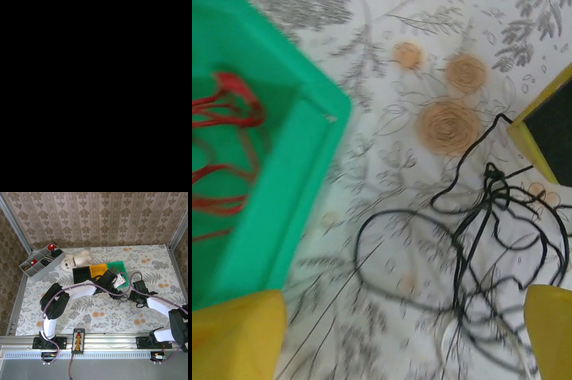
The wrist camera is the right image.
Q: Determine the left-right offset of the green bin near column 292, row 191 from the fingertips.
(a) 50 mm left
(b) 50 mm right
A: a
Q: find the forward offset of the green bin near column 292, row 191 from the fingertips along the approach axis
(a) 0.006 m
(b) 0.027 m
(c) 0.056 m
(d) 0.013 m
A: c
